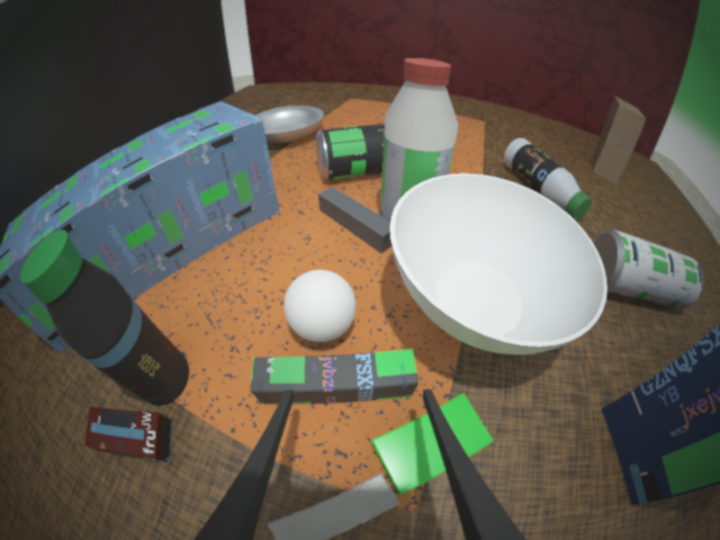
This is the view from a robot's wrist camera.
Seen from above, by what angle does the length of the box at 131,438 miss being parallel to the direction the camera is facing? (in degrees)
81 deg
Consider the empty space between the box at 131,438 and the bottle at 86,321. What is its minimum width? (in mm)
9 mm
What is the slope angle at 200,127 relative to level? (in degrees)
0 deg
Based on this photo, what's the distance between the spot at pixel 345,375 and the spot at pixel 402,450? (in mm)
49 mm
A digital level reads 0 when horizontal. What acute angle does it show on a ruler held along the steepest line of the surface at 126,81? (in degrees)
90 deg
